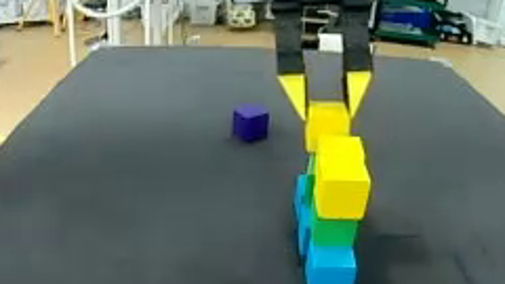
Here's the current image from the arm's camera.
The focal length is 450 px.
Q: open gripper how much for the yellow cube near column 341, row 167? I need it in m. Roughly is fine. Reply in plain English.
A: The width across the yellow cube near column 341, row 167 works out to 0.03 m.
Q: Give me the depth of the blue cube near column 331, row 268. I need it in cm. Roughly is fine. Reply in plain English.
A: In camera coordinates, the blue cube near column 331, row 268 has a depth of 29 cm.
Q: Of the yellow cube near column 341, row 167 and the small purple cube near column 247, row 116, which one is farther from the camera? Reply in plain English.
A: When the small purple cube near column 247, row 116 and the yellow cube near column 341, row 167 are compared by camera distance, the farther is the small purple cube.
